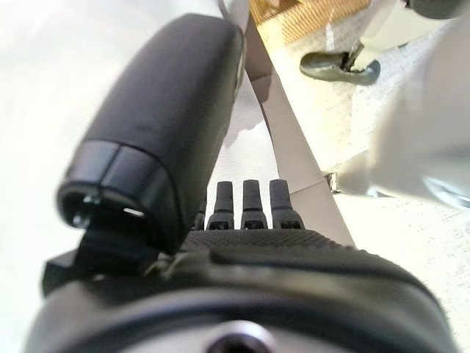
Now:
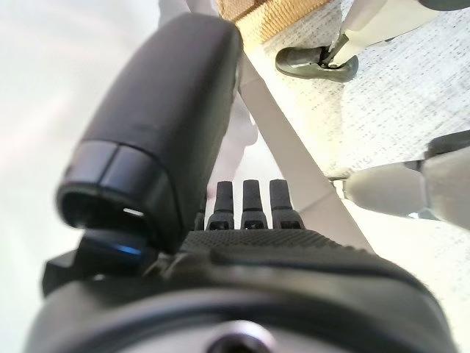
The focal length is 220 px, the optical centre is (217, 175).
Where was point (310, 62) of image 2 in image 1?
[332, 66]
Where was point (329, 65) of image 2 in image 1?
[351, 69]
